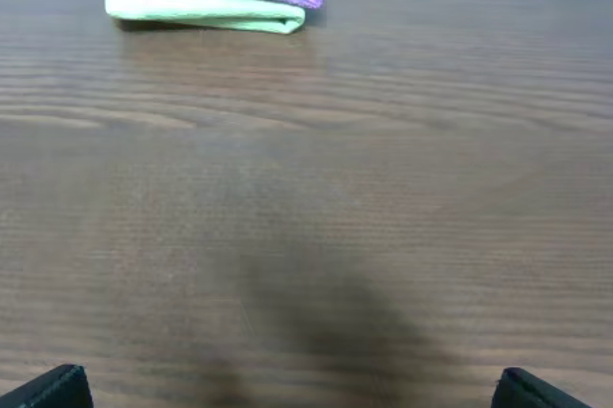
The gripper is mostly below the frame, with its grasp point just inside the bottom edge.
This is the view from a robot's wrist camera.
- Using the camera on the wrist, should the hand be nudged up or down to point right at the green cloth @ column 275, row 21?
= up
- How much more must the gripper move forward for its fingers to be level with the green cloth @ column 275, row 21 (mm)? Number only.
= 327
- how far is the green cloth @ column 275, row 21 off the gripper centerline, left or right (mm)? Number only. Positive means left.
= +9
